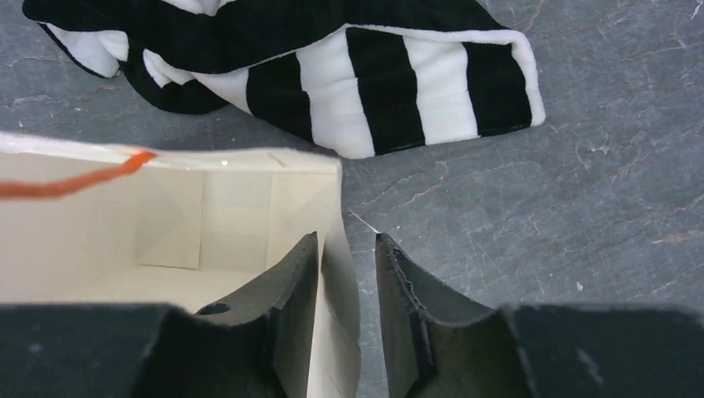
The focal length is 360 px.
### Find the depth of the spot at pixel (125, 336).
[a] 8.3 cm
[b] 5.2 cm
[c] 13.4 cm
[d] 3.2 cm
d

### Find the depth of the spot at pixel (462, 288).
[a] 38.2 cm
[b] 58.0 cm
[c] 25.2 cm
a

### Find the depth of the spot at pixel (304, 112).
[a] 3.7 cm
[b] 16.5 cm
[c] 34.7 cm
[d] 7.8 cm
c

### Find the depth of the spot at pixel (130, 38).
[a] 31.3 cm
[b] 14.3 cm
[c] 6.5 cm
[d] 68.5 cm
a

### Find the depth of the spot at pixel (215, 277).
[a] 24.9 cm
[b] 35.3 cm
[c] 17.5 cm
b

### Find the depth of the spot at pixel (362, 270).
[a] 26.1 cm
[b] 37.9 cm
b

